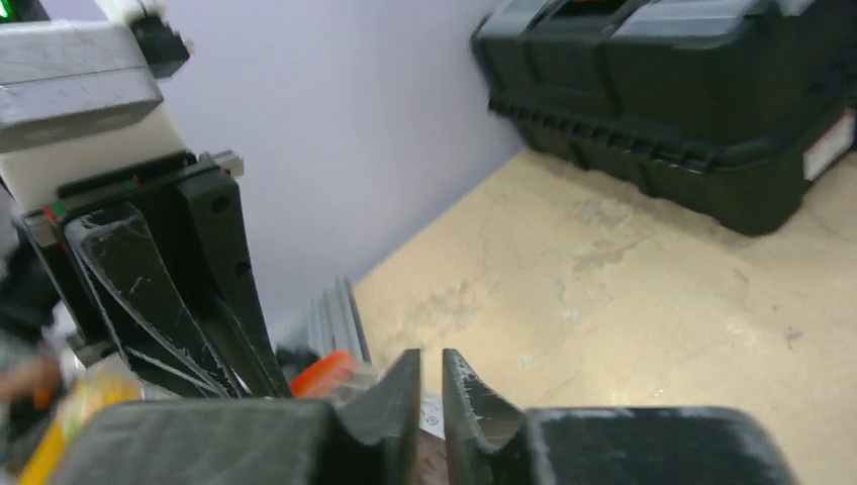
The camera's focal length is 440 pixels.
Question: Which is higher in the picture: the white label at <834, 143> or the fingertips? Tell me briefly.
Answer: The white label at <834, 143> is higher in the picture.

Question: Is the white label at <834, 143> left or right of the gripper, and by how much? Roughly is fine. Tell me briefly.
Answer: Estimate: 357 millimeters right.

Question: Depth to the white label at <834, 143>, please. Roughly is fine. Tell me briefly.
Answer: Roughly 383 millimeters from the viewpoint.

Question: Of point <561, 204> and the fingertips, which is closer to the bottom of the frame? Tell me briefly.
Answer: The fingertips are nearer the bottom of the frame than point <561, 204>.

